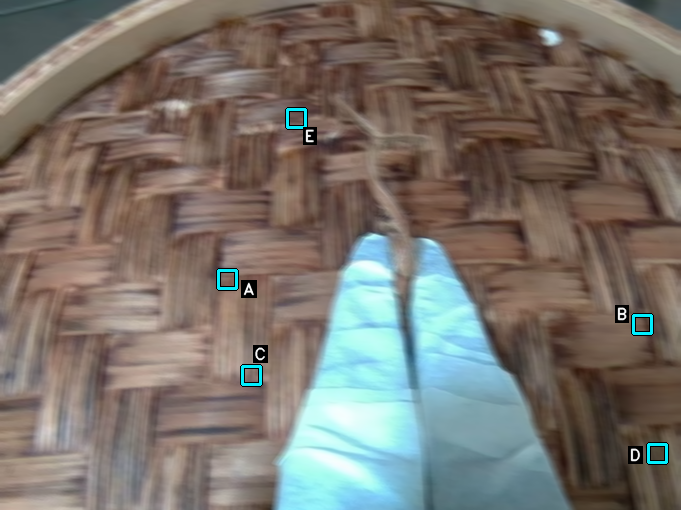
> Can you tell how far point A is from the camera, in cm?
14.2
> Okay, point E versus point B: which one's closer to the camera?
point B
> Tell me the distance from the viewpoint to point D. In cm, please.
11.9
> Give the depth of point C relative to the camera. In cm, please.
13.0
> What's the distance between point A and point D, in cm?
11.1
